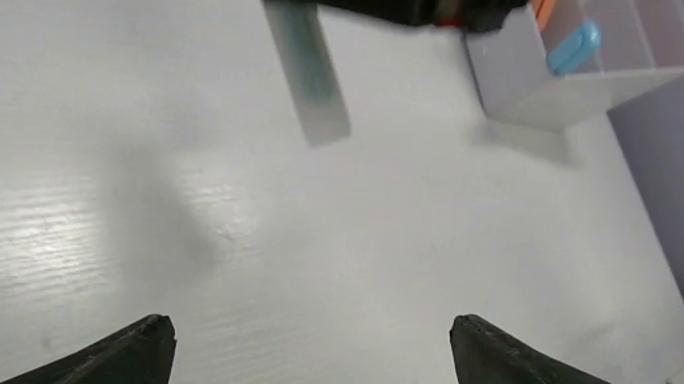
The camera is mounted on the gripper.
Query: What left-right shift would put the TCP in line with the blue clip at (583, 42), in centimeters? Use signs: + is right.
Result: +20.4
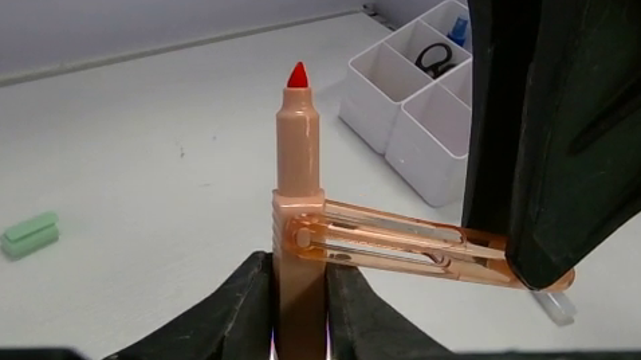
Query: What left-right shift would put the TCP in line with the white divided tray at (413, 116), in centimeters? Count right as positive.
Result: +10.7
